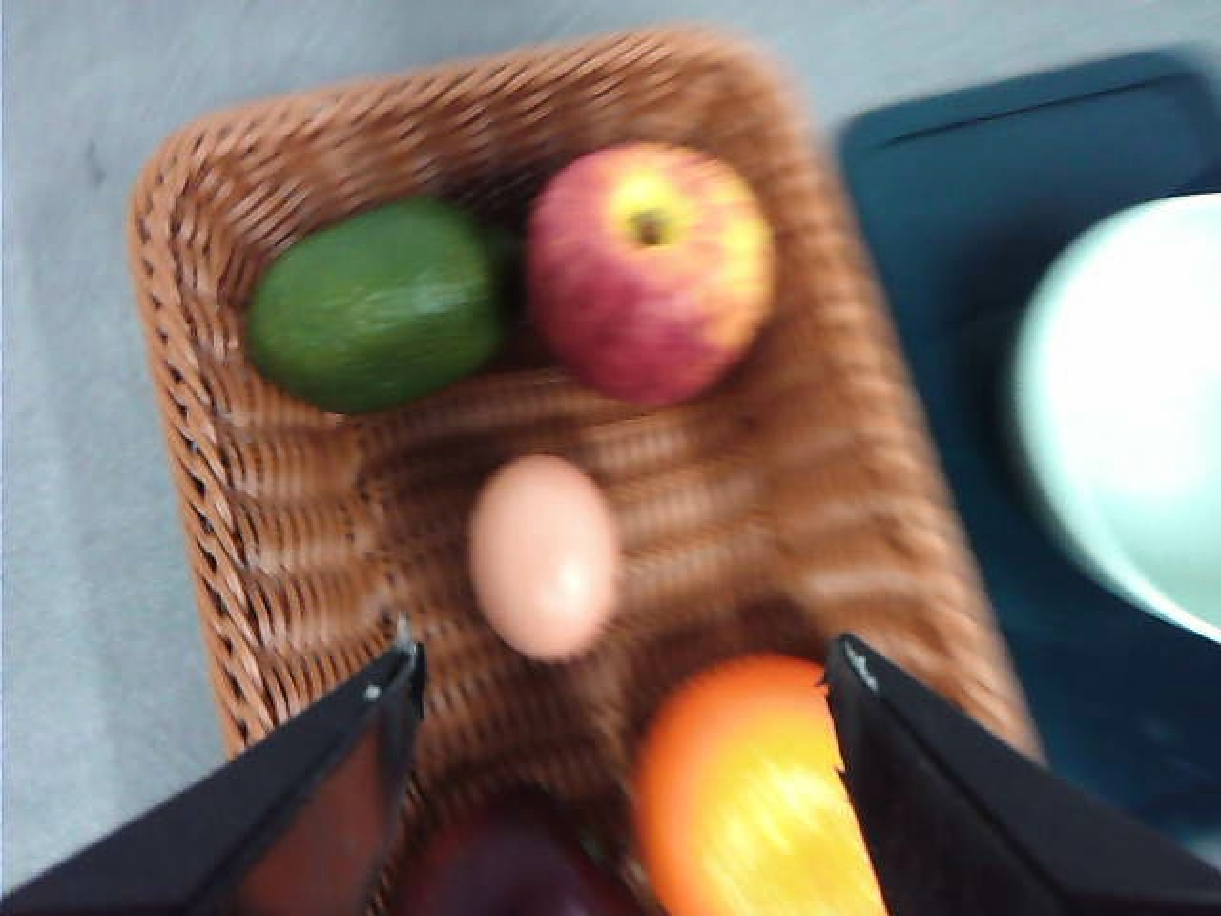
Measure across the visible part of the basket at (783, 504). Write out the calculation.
True size ~ 21.8 cm
Opposite edges: (493, 57), (632, 755)
Size in the image = sqrt((632 - 493)**2 + (755 - 57)**2) = 712 px
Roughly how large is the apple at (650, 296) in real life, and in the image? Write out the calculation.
True size ~ 7.4 cm
Opposite edges: (650, 144), (650, 403)
Size in the image = 403 - 144 = 259 px
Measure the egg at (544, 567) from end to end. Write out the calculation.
True size ~ 5.9 cm
Opposite edges: (544, 457), (544, 659)
Size in the image = 659 - 457 = 202 px
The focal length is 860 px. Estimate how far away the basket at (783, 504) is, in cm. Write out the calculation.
Depth = focal length * true size / size in the image = 860 * 21.8 / 712 = 26.3 cm
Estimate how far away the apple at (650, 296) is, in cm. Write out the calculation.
Depth = focal length * true size / size in the image = 860 * 7.4 / 259 = 24.6 cm
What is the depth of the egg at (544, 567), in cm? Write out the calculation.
Depth = focal length * true size / size in the image = 860 * 5.9 / 202 = 25.1 cm
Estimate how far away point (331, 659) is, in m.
0.249
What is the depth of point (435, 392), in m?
0.294
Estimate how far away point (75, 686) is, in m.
0.280
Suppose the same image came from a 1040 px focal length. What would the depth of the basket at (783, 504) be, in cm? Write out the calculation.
Depth = focal length * true size / size in the image = 1040 * 21.8 / 712 = 31.8 cm
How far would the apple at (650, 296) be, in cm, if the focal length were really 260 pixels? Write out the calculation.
Depth = focal length * true size / size in the image = 260 * 7.4 / 259 = 7.4 cm
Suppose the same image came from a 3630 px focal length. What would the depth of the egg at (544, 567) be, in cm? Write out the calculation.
Depth = focal length * true size / size in the image = 3630 * 5.9 / 202 = 106.0 cm
